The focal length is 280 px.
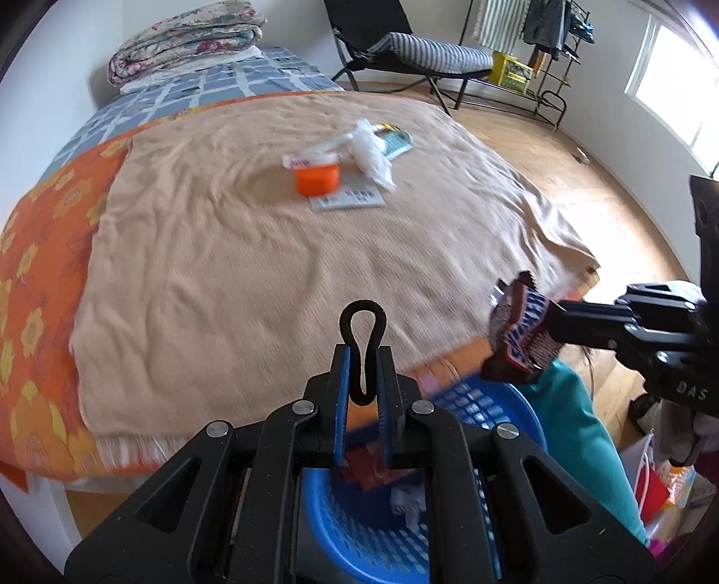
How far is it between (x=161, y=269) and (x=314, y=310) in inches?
5.83

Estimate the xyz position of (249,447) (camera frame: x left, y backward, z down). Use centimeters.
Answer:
(3.2, -6.5, 4.7)

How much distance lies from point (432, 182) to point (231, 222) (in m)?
0.249

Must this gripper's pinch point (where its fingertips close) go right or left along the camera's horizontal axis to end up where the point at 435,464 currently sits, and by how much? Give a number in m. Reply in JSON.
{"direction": "right", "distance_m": 0.018}

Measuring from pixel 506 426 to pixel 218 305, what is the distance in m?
0.206

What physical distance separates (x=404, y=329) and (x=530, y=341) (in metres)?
0.106

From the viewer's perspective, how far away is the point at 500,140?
134.9 centimetres

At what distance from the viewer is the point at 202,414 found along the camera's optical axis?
0.155 metres

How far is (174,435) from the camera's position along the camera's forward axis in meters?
0.143

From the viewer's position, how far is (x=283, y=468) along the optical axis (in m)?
0.053

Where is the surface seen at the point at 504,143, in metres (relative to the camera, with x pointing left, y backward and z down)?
(-0.853, -1.332, -0.834)

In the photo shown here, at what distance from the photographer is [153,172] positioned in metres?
0.274

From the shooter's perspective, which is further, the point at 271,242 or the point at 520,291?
the point at 271,242

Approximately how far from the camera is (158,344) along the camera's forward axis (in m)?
0.170

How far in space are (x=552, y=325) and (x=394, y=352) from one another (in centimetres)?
11.8

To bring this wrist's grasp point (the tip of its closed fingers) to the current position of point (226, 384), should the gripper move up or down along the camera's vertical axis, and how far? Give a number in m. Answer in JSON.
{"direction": "down", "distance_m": 0.036}

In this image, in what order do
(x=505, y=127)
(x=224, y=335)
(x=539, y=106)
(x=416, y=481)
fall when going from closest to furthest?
(x=224, y=335), (x=416, y=481), (x=505, y=127), (x=539, y=106)

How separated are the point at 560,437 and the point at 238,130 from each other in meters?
0.651

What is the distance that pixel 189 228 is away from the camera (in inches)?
9.17

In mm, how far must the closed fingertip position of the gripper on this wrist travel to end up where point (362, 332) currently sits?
79

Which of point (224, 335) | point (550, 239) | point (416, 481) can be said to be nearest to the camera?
point (224, 335)

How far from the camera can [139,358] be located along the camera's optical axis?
0.160 metres

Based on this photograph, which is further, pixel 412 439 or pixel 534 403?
pixel 534 403

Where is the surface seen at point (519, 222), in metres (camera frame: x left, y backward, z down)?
(-0.217, -0.328, -0.084)

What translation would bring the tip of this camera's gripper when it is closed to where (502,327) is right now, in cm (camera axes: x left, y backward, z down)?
(-7.8, -0.7, -1.1)

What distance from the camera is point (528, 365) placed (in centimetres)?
12.5

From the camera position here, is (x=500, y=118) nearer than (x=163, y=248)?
No
